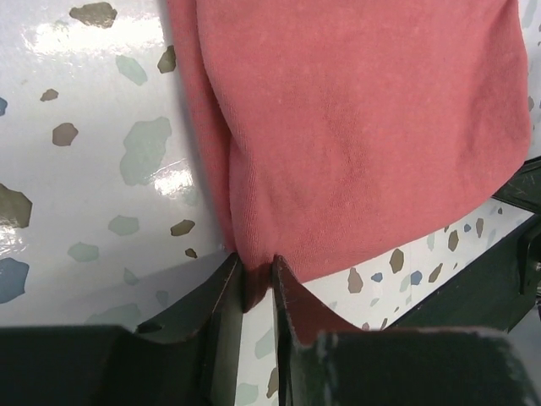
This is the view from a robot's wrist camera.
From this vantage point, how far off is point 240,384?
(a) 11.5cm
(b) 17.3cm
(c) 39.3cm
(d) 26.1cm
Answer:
(b)
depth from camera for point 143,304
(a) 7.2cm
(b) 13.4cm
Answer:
(b)
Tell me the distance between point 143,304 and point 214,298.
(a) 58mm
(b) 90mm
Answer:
(a)
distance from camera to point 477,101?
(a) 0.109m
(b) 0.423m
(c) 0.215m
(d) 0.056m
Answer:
(c)
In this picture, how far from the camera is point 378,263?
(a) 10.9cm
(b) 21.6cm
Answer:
(b)
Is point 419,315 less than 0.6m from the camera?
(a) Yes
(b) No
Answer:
(a)
